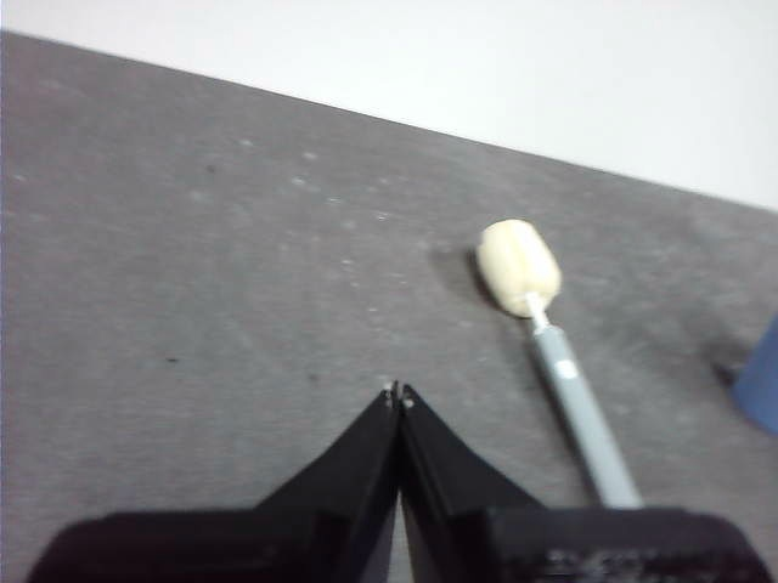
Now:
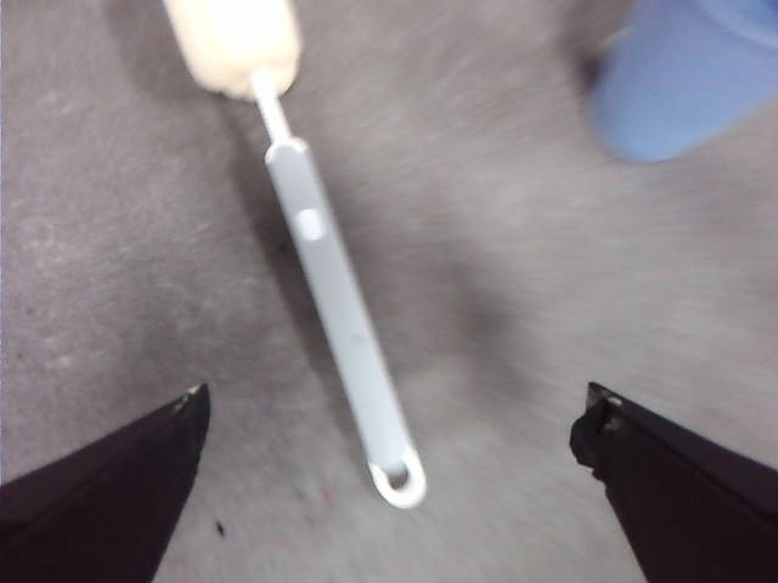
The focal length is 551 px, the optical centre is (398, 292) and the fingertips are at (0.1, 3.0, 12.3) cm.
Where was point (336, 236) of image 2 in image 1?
[584, 380]
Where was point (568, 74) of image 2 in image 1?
[710, 372]
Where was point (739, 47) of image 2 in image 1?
out of view
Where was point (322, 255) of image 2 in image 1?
[575, 388]
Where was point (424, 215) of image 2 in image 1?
[627, 406]
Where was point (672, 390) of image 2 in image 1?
out of view
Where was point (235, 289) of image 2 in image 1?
[502, 396]
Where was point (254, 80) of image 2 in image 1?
[528, 297]
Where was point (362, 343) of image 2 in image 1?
[608, 444]
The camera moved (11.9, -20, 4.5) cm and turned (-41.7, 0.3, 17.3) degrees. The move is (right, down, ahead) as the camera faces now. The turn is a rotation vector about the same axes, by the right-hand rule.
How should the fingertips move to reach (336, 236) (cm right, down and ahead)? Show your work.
Same point in image 1: (584, 380)
Lens distortion: small
Without the rotation = (584, 380) rotated by (41.7, -0.3, -17.3) degrees = (571, -134)
Shift in y = -134 - 236 = -370 px
Pixels from centre = -134 - 292 = -426 px
Depth = (focal length * move down - pixels from centre * move ahead) / shift = (551 * (-20) - (-426) * 4.5) / (-370) = (-11020 - (-1917)) / (-370) = -9103 / (-370) = 24.6 cm
Right of the camera = (x - centre x) * depth / focal length = (336 - 398) * 24.6 / 551 = -2.8 cm
Down from the camera = (y - centre y) * depth / focal length = (236 - 292) * 24.6 / 551 = -2.5 cm
Offset = (right, down, depth) - fingertips = (-2.8, -2.5, 24.6) - (0.1, 3.0, 12.3) = (-2.9, -5.5, 12.3) cm
If I closed now, would that point be between the fingertips? no
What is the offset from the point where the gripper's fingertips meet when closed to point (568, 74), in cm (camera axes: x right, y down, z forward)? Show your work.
Same point in image 1: (710, 372)
Lens distortion: small
Without the rotation = (710, 372) rotated by (41.7, -0.3, -17.3) degrees = (728, -202)
Shift in y = -202 - 74 = -276 px
Pixels from centre = -202 - 292 = -494 px
Depth = (focal length * move down - pixels from centre * move ahead) / shift = (551 * (-20) - (-494) * 4.5) / (-276) = (-11020 - (-2223)) / (-276) = -8797 / (-276) = 31.9 cm
Right of the camera = (x - centre x) * depth / focal length = (568 - 398) * 31.9 / 551 = 9.8 cm
Down from the camera = (y - centre y) * depth / focal length = (74 - 292) * 31.9 / 551 = -12.6 cm
Offset = (right, down, depth) - fingertips = (9.8, -12.6, 31.9) - (0.1, 3.0, 12.3) = (9.7, -15.6, 19.6) cm
If I closed now, would that point be between the fingertips? no
